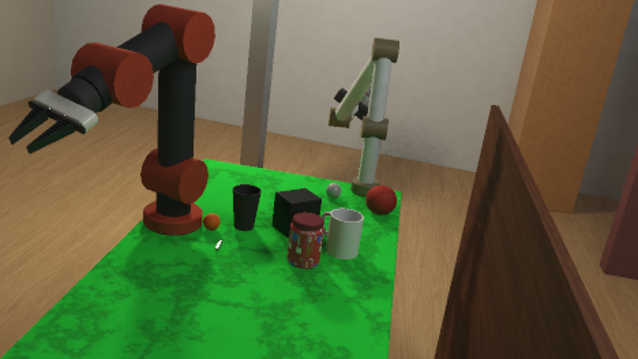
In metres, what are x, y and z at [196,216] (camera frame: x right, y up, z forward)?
(-0.282, -0.085, 1.477)

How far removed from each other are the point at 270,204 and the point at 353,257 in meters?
0.327

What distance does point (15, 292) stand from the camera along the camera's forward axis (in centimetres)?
222.0

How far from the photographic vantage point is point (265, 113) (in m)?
2.881

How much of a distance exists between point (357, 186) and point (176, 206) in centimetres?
56.0

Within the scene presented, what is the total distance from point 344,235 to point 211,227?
1.010ft

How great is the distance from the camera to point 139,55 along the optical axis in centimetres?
118.9

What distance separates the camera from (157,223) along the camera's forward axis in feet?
4.711

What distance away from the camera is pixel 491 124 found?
1.714m

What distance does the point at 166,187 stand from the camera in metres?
1.417

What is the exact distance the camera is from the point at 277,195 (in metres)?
1.525

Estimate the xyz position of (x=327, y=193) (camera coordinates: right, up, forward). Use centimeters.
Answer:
(2.4, -3.7, 175.4)

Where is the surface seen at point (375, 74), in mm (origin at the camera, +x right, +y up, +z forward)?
(151, 281, 1736)

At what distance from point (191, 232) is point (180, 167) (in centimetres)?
16.4

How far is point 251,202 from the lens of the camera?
148.5 centimetres

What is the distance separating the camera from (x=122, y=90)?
1174mm

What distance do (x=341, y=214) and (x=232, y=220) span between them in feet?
0.902
